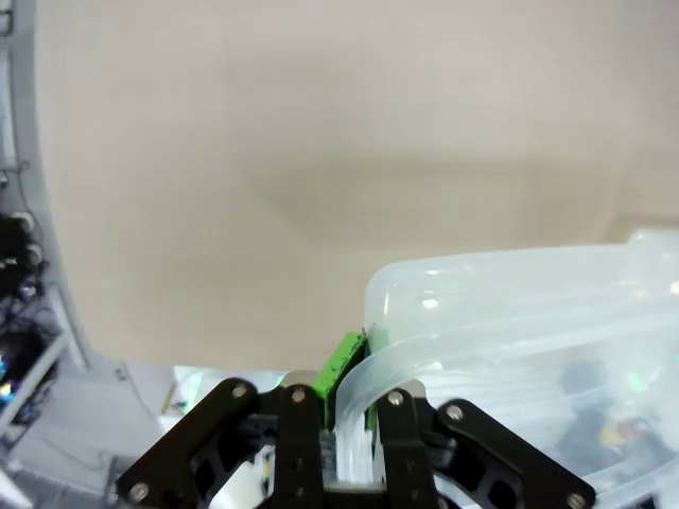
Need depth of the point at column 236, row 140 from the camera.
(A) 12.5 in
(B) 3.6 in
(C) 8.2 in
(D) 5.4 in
(A)
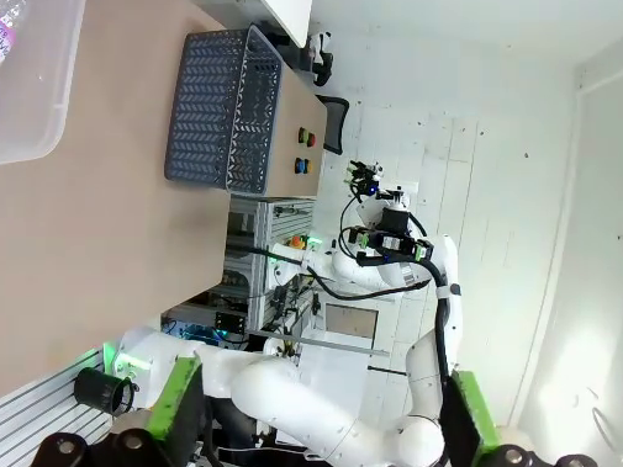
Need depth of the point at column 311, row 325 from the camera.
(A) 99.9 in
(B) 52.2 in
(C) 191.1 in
(A)
